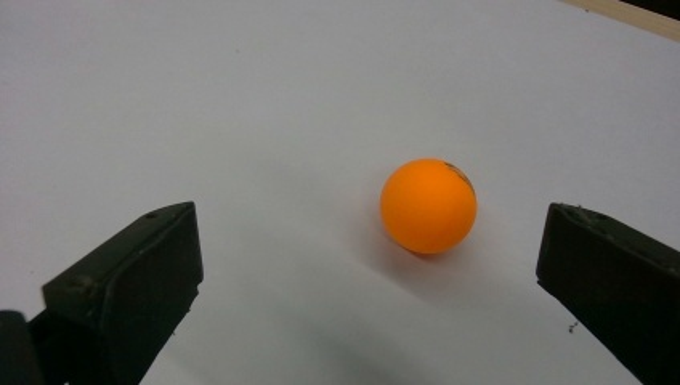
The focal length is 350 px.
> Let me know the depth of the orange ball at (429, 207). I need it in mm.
approx. 135 mm
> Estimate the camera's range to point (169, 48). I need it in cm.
approx. 22.7 cm
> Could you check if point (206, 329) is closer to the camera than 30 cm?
yes
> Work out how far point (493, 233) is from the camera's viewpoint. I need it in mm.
approx. 170 mm
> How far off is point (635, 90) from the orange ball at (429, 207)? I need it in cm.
approx. 20.9 cm
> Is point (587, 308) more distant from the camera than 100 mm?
no
